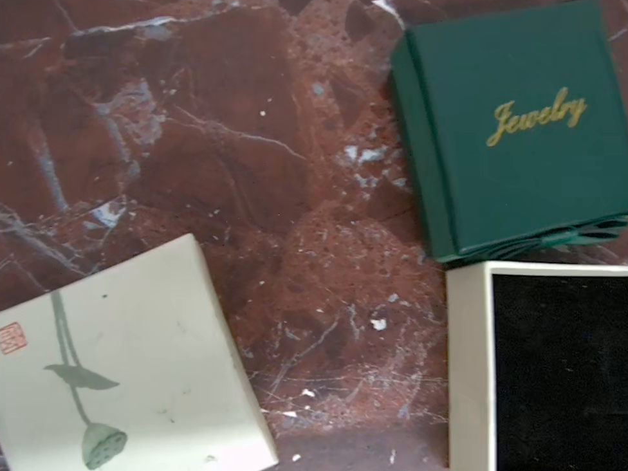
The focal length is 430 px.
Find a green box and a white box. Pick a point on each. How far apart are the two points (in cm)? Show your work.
Green box: at (510, 108), depth ≈ 16.8 cm
White box: at (471, 322), depth ≈ 17.4 cm
Offset in the image plane ≈ 7.9 cm
Depth offset = 17.4 - 16.8 = 0.6 cm
Distance = sqrt(offset in the image plane^2 + depth offset^2) = sqrt(7.9^2 + 0.6^2) = 7.9 cm
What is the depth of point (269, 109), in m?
0.192
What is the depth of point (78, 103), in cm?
18.2
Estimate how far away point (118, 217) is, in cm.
18.1
